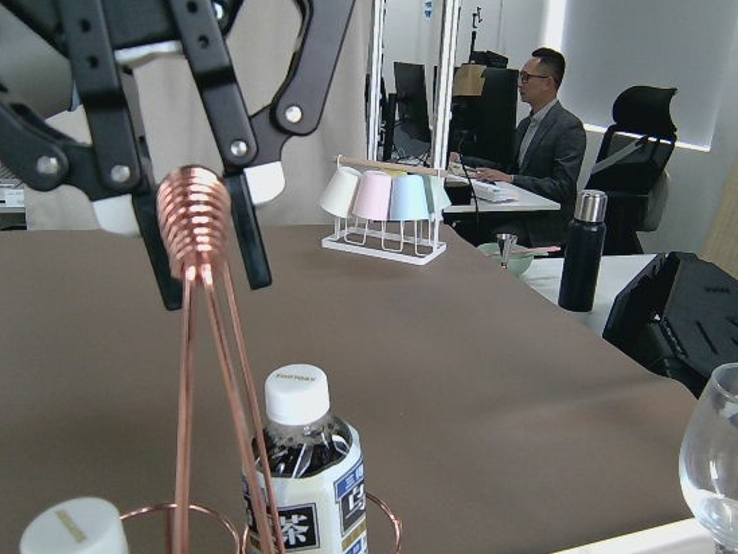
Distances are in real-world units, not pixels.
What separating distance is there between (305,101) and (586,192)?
1.127 m

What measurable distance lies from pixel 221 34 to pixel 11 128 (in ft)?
0.201

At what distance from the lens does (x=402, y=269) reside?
115.3cm

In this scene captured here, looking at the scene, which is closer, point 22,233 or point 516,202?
point 22,233

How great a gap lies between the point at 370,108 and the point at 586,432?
1513 mm

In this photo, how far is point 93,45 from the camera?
16.8 cm

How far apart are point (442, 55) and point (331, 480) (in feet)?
4.074

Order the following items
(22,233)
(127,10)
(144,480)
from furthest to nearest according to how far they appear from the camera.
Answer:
(22,233) > (144,480) > (127,10)

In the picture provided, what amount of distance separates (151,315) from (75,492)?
0.394m

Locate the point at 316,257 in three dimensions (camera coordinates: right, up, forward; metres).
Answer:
(-0.101, 0.038, 1.203)

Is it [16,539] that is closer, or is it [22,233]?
[16,539]

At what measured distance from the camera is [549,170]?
2796 millimetres

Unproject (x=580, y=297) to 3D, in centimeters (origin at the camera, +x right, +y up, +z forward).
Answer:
(43.1, -4.3, 125.6)

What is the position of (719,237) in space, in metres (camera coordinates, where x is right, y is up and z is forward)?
(1.526, 0.173, 2.648)

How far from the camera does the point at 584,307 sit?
1.261m

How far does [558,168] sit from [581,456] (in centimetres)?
229.1

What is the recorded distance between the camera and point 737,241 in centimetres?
257.5

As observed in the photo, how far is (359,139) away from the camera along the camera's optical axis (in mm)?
1973

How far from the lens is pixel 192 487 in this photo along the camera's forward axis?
55.7 cm

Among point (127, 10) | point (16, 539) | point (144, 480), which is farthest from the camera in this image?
point (144, 480)

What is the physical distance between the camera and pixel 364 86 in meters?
1.956

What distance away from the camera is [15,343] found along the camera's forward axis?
810 millimetres

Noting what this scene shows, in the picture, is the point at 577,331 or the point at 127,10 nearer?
the point at 127,10
